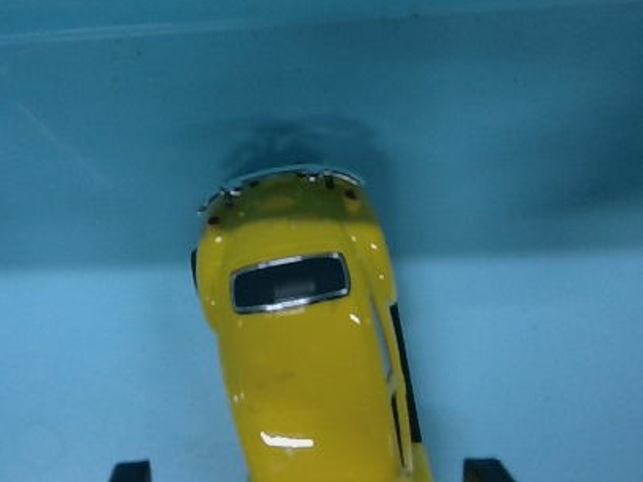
What's the depth to the spot at (586, 289)? A rough figure will do.

approximately 20 cm

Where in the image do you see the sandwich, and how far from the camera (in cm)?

no sandwich visible

Compute the norm of the vector from the spot at (256, 2) to the spot at (128, 18). A rough figure will do.

approximately 3 cm

Can you see the car? (Y/N)

Y

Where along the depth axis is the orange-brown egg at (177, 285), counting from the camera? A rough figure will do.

can't see any orange-brown egg

